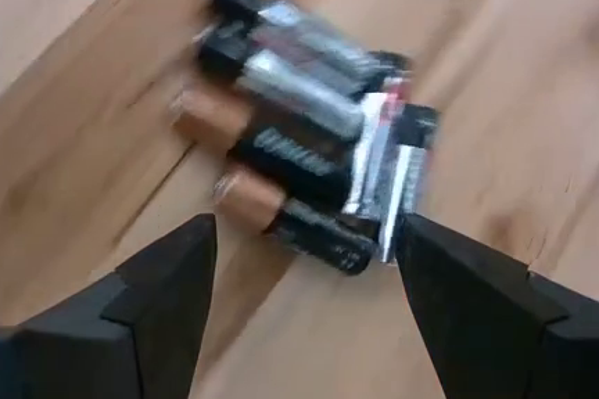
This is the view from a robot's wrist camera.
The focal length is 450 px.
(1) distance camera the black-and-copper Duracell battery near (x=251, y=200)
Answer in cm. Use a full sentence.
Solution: The black-and-copper Duracell battery near (x=251, y=200) sits 12.0 centimetres from the camera.
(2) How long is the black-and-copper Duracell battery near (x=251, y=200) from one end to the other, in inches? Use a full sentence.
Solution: The longest visible dimension of the black-and-copper Duracell battery near (x=251, y=200) is 1.9 inches.
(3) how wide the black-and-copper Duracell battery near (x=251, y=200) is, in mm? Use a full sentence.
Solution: From the image, the width of the black-and-copper Duracell battery near (x=251, y=200) is estimated at 12 millimetres.
